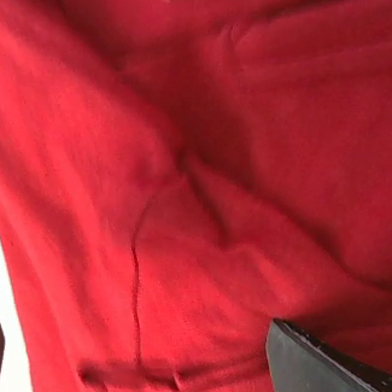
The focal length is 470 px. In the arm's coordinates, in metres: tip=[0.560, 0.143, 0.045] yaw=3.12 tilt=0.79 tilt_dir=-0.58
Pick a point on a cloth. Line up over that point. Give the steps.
Cloth: at (264, 218)
Where the gripper would land: (169, 308)
Gap right in the picture ≈ 0.026 m
Gap up in the picture ≈ 0.037 m
Picture right, in the arm's axes = (cos(yaw), sin(yaw)) = (cos(3.12), sin(3.12)) = (-1.000, 0.022)
Picture up, in the arm's axes = (-sin(yaw), cos(yaw)) = (-0.022, -1.000)
Move = gap right · picture right + gap up · picture up = 0.026 · (-1.000, 0.022) + 0.037 · (-0.022, -1.000) = (-0.027, -0.036) m
Target = tip + move = (0.560, 0.143) + (-0.027, -0.036) = (0.533, 0.107) m
Distance to move = √((-0.027)² + (-0.036)²) = 0.045 m
Lined up before moving (within 0.02 m)? 0.045 ≥ 0.02, so no
